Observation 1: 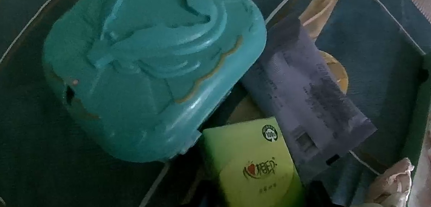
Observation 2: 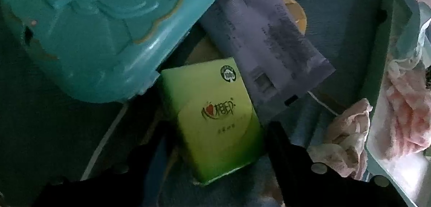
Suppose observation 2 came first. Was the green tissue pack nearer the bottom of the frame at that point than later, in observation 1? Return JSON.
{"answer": "no"}
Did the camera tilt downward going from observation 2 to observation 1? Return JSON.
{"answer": "no"}
